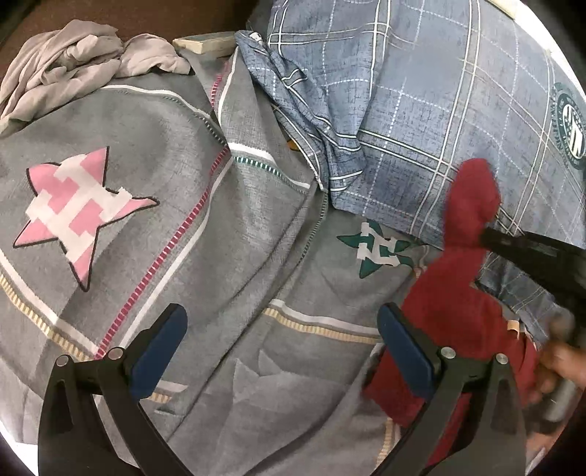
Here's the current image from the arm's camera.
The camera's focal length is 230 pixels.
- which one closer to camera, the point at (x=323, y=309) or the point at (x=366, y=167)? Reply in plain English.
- Out of the point at (x=323, y=309) and the point at (x=366, y=167), closest to the camera is the point at (x=323, y=309).
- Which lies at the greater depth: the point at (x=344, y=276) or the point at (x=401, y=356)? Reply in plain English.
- Out of the point at (x=344, y=276) and the point at (x=401, y=356), the one further from the camera is the point at (x=344, y=276).
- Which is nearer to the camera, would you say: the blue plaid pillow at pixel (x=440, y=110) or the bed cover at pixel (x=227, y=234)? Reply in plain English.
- Looking at the blue plaid pillow at pixel (x=440, y=110) and the bed cover at pixel (x=227, y=234), what sits nearer the lens is the bed cover.
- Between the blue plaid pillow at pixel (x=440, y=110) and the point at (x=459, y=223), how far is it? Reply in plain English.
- The direct distance between the point at (x=459, y=223) and the blue plaid pillow at pixel (x=440, y=110) works out to 14.1 cm.
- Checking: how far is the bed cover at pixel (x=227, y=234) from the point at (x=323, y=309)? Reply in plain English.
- The actual distance between the bed cover at pixel (x=227, y=234) and the point at (x=323, y=309) is close to 10.3 cm.
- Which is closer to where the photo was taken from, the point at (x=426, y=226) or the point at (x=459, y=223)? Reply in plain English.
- When the point at (x=426, y=226) and the point at (x=459, y=223) are compared by distance to the camera, the closer is the point at (x=459, y=223).
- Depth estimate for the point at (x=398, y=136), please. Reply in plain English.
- The scene depth at the point at (x=398, y=136) is 22.5 cm.
